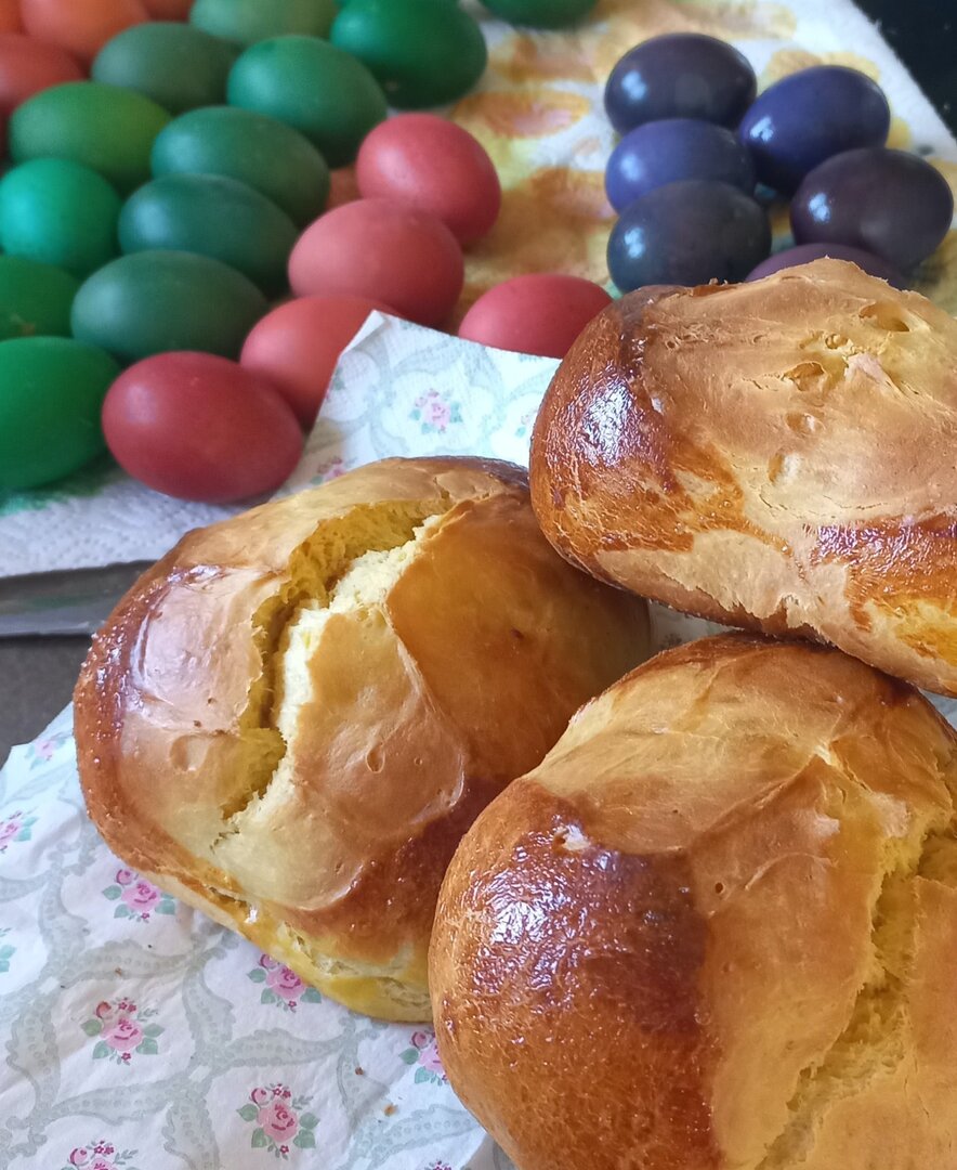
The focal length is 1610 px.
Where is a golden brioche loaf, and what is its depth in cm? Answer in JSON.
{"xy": [341, 706], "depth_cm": 36.7}
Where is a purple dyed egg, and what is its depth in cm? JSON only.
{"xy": [835, 254], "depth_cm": 49.1}
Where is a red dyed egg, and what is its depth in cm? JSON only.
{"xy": [201, 427], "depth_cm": 48.3}
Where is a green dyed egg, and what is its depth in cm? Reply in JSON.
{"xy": [167, 306], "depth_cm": 51.8}
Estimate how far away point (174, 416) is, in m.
0.483
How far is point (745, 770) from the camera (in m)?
0.324
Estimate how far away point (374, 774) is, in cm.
36.2
